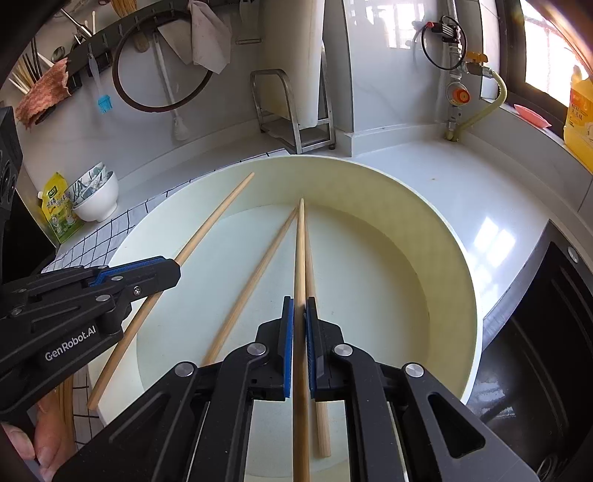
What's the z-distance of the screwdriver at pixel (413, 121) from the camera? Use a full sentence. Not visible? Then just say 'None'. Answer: None
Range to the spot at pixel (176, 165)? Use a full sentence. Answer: Looking through the camera, the spot at pixel (176, 165) is about 48.3 cm away.
